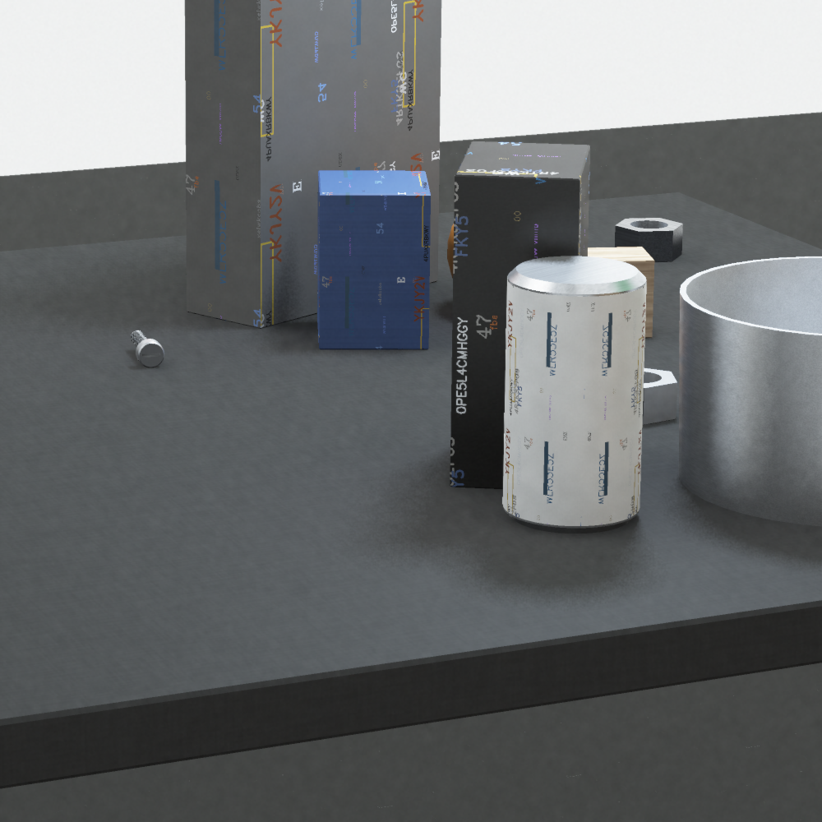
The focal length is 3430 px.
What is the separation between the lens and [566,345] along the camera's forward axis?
160.3cm

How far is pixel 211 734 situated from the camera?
1.43 m

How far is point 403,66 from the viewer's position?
206.0 cm

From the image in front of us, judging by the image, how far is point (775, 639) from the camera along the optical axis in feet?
5.03

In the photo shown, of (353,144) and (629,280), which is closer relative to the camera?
(629,280)

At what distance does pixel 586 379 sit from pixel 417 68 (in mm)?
508

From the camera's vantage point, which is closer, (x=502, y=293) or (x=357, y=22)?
(x=502, y=293)

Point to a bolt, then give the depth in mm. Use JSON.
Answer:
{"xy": [147, 350], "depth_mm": 1912}

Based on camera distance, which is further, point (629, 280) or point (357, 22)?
point (357, 22)

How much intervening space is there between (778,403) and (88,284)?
0.60 m

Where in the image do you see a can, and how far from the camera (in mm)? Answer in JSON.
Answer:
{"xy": [574, 394], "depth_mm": 1609}

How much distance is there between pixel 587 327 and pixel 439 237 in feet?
2.14

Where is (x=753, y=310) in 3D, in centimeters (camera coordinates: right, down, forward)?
(17.7, -5.2, 177.2)

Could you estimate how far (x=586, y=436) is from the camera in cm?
161.5

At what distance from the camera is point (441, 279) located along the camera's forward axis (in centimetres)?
212.8

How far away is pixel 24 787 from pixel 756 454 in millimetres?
2000

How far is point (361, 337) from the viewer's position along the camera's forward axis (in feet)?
6.42

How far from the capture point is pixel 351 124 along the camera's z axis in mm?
2033

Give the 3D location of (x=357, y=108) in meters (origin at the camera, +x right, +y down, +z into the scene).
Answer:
(-0.031, -0.179, 2.035)
